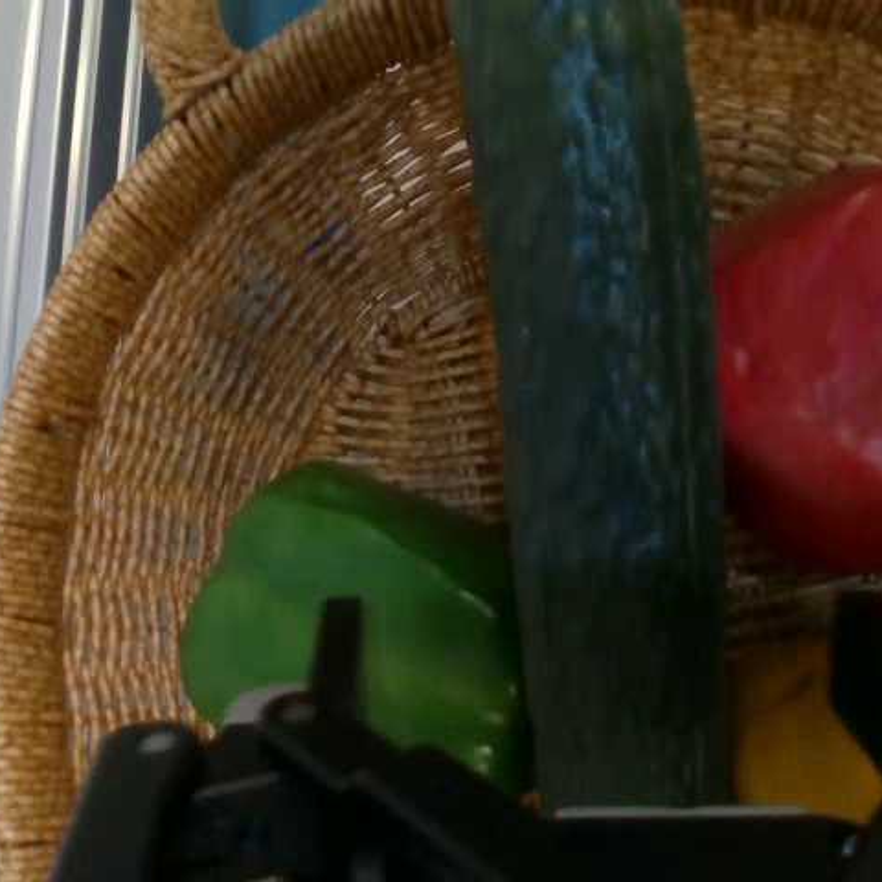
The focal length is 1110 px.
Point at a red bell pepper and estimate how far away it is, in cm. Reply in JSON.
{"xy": [853, 368], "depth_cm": 19.7}
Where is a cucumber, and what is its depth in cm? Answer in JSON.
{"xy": [605, 423], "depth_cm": 18.4}
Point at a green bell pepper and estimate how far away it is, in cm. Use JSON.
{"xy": [427, 644], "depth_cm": 22.4}
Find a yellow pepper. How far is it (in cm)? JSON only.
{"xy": [791, 734], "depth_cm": 20.7}
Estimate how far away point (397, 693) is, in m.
0.223
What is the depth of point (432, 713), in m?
0.221
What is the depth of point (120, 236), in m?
0.258
